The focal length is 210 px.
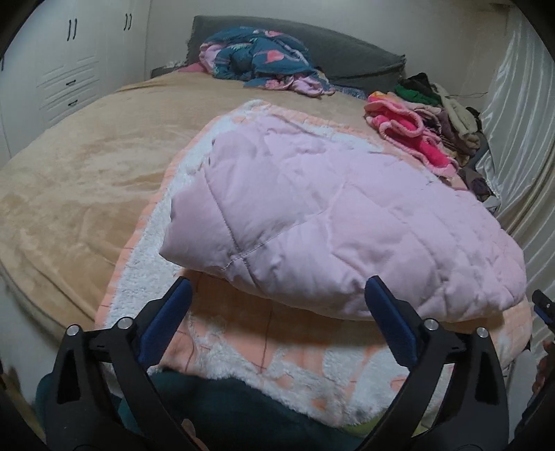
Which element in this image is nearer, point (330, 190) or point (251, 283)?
point (251, 283)

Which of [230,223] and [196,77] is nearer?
[230,223]

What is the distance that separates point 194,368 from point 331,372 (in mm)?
131

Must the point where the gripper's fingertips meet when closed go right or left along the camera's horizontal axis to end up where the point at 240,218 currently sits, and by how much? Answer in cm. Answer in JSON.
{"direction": "left", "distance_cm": 2.4}

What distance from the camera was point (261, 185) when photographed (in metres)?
0.157

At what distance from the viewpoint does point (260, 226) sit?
14.0cm

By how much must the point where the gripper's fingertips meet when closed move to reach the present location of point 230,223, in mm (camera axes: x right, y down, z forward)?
(-30, -33, 6)

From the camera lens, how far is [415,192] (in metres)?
0.229

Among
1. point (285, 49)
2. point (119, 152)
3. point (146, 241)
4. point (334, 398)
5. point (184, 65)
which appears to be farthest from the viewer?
point (184, 65)

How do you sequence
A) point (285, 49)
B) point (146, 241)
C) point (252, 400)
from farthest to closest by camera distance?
point (285, 49), point (146, 241), point (252, 400)

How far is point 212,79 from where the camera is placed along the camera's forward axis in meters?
1.098

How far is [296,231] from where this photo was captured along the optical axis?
151mm

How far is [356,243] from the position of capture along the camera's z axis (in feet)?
0.526

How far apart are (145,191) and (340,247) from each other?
283mm

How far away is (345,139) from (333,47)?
1.642 m

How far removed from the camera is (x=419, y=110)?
1264 mm

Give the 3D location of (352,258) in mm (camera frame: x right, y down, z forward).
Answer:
(57, 29, 155)

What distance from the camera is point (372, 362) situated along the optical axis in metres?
0.178

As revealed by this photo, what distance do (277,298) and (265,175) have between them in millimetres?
95

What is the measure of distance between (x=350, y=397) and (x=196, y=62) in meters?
2.392

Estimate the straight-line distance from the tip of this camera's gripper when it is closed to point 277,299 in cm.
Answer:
2.8

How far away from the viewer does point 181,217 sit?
13.8 centimetres

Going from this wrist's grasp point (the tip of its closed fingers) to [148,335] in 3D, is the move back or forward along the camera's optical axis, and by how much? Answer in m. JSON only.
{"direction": "back", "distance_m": 0.069}

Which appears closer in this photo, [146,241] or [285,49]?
[146,241]

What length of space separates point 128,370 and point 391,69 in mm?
2374

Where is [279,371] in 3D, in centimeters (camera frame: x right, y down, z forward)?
(0.2, 14.1, 16.5)

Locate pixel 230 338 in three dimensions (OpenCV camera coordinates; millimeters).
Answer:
(-44, 111, 176)
